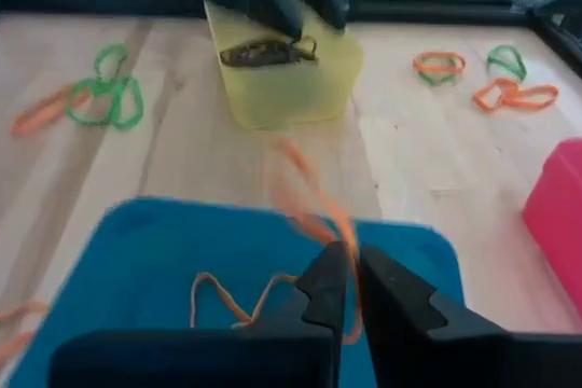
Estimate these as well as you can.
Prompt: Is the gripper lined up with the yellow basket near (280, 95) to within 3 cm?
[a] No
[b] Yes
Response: a

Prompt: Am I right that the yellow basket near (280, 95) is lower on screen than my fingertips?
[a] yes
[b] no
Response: b

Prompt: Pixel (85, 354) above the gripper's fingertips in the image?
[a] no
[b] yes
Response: a

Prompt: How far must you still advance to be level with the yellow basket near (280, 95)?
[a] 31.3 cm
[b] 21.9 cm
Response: b

